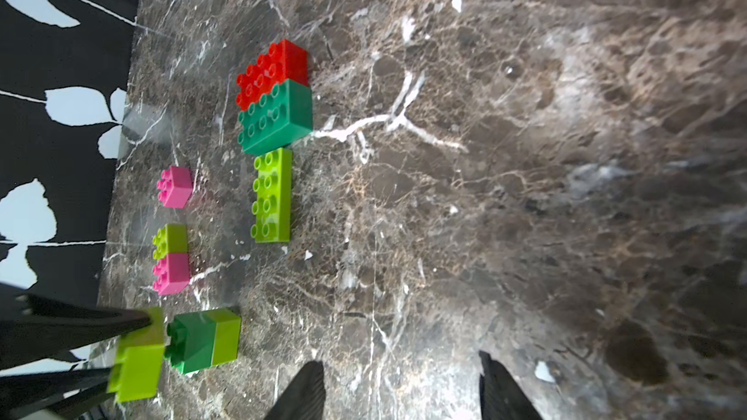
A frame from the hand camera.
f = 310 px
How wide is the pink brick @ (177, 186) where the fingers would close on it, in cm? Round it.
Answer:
4 cm
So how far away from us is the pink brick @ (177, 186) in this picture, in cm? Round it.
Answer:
34 cm
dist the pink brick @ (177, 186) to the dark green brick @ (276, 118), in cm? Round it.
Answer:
21 cm
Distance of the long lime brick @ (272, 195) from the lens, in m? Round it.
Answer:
0.23 m
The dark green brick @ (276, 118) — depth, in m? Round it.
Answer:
0.21 m
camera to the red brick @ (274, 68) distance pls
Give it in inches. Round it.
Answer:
9 in
